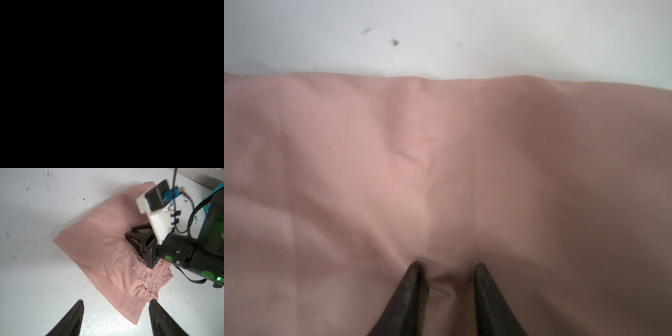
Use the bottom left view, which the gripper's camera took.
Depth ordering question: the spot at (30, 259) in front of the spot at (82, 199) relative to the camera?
Yep
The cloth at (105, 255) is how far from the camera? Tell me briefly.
Roughly 23.0 cm from the viewpoint.
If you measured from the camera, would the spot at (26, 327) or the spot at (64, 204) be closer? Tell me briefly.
the spot at (26, 327)
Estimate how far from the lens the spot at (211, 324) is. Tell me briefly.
Estimated at 33.2 cm.
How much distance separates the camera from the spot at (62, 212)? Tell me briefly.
Its depth is about 23.6 cm.
